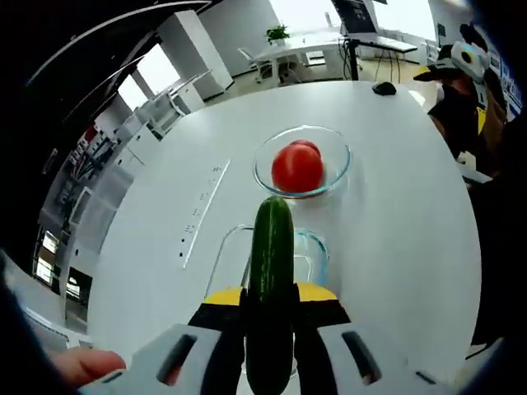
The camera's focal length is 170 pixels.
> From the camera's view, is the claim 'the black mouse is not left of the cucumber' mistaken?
no
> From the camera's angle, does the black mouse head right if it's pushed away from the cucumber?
yes
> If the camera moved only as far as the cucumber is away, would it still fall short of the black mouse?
yes
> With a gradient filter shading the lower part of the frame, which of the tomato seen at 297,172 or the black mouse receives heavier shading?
the tomato
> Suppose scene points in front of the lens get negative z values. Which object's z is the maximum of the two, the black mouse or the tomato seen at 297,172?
the tomato
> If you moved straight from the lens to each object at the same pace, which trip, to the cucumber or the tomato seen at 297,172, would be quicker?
the cucumber
